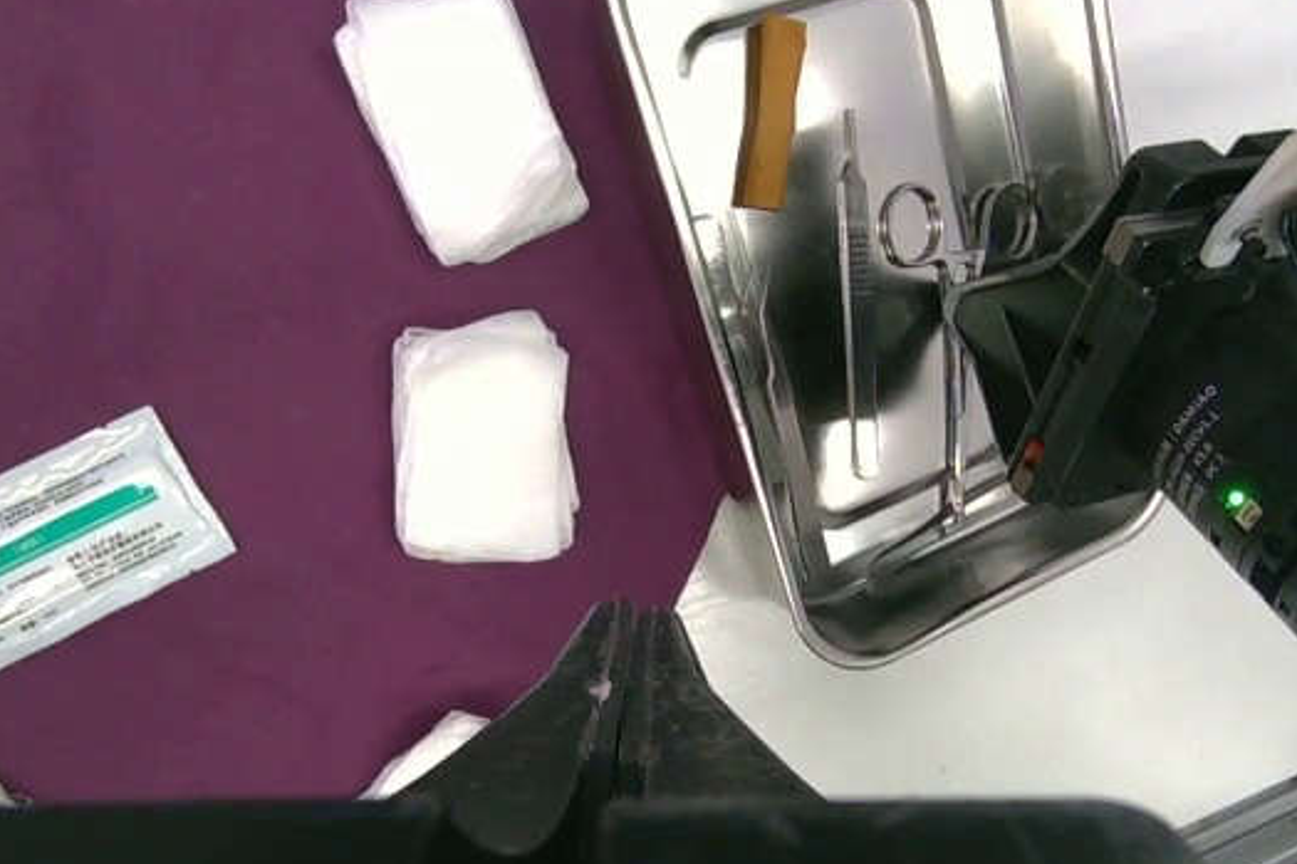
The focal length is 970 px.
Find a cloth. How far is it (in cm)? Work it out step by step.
Pixel: (439, 68)
Edges: (379, 145), (540, 82)
Size in the image = √((540 - 379)² + (145 - 82)²) = 173 px
Real size ≈ 4.9 cm
Depth = focal length × real size / size in the image = 970 × 4.9 / 173 = 27.5 cm
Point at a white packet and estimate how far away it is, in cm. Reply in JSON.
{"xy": [11, 565], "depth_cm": 26.7}
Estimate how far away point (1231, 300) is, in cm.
22.1
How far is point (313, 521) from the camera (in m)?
0.293
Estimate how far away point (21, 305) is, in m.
0.259
